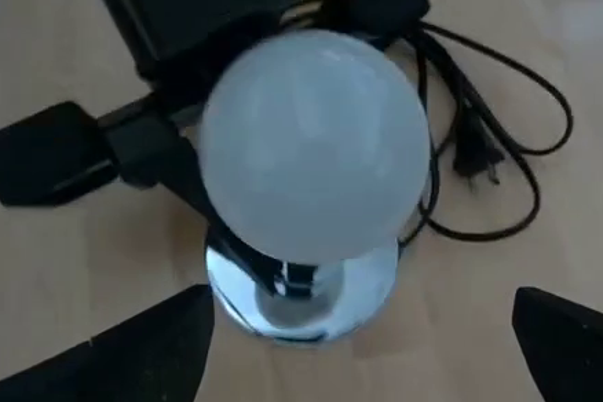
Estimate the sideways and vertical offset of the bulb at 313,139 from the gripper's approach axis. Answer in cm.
left: 1.3, up: 3.7

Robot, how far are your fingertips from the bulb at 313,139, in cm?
4.0

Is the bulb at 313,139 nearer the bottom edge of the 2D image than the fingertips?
no

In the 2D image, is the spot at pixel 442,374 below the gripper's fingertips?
yes

